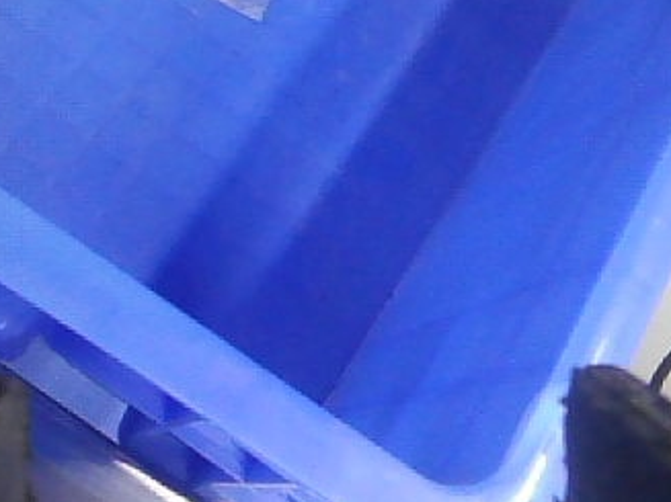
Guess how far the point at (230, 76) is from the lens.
0.412 m
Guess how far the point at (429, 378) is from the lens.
0.302 m
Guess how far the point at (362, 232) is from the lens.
0.408 m
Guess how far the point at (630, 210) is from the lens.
0.250 m
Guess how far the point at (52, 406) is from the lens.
0.349 m
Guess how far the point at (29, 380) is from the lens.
0.351 m
